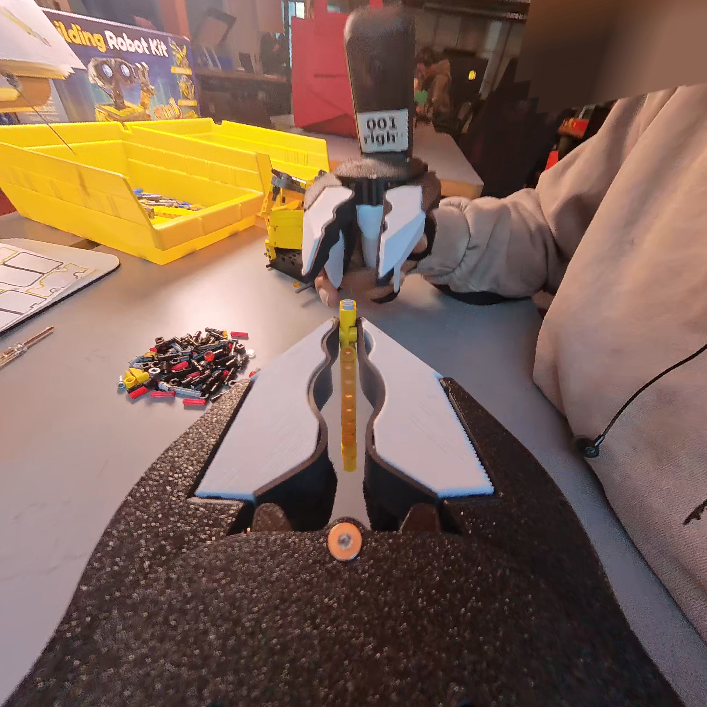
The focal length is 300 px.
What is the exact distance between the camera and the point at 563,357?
0.797 ft

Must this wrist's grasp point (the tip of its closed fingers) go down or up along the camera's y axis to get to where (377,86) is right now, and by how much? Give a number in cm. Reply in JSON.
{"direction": "up", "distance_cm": 17.2}

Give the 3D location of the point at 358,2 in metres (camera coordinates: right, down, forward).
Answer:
(0.014, -0.919, 0.777)

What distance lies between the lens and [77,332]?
26.9 centimetres

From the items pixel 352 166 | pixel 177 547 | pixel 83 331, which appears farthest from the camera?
pixel 83 331

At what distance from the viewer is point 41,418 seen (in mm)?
205

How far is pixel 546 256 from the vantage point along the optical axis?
0.338 m

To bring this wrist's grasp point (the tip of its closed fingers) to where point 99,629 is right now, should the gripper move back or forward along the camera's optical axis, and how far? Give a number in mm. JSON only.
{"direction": "back", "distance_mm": 108}

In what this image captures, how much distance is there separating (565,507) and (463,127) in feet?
15.003

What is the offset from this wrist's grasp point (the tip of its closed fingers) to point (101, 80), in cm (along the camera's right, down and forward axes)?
(-39.8, -41.8, 31.6)

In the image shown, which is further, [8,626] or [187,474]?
[8,626]

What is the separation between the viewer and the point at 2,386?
0.220 meters

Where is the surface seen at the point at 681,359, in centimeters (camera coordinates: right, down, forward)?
(18.6, 0.3, 16.8)

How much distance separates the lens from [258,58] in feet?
8.498

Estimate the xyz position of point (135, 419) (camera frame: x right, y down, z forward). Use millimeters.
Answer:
(-156, 47, 212)

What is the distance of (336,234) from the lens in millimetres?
195

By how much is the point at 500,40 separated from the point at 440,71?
6.641 feet

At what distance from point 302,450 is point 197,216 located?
39.6cm

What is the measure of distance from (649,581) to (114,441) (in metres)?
0.339

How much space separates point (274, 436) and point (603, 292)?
0.265m

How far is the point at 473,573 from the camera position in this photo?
0.158 ft

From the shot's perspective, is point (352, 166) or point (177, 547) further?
point (352, 166)

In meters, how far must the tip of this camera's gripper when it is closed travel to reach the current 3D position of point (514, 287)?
0.291

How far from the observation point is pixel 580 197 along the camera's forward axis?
29.5cm

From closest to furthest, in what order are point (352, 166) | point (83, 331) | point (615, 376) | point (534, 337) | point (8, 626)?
point (8, 626) → point (615, 376) → point (352, 166) → point (83, 331) → point (534, 337)

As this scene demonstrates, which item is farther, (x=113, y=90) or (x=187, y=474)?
(x=113, y=90)

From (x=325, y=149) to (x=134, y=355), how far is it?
55.5 centimetres
